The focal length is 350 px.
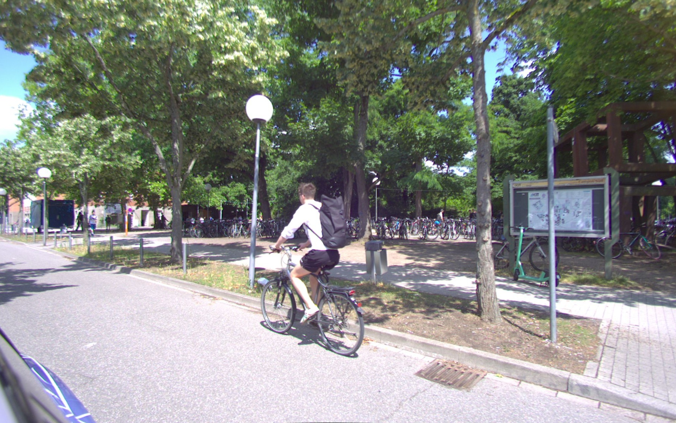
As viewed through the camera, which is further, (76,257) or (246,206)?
(246,206)

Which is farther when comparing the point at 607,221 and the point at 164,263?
the point at 164,263

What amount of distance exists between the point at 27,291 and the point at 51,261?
700 cm

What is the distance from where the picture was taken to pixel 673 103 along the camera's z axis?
10.9 metres

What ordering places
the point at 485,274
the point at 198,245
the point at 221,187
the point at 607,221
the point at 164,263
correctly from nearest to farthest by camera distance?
1. the point at 607,221
2. the point at 485,274
3. the point at 164,263
4. the point at 198,245
5. the point at 221,187

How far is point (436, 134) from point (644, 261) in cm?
703

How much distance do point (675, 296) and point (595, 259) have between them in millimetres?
4845

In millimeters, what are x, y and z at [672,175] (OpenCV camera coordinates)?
(10842, -1080, 11222)

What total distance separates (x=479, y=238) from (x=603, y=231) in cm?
428

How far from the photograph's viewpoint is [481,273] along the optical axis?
8720 millimetres

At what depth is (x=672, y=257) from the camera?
33.8ft

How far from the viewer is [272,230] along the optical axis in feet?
67.6

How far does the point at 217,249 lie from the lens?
643 inches

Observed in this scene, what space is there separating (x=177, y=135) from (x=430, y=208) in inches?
1484

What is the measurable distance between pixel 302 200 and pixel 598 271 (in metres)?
32.9

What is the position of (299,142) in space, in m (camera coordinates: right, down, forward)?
(-1.44, -2.81, 15.09)

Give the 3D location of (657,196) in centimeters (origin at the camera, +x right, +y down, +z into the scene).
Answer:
(958, -39, 1035)

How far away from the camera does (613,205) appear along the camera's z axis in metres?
6.96

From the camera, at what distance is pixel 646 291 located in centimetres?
644

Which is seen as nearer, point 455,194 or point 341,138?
point 341,138

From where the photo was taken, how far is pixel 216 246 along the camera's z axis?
699 inches

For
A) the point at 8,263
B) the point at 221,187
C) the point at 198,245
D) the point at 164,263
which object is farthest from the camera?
the point at 221,187

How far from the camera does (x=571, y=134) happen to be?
13.6 meters
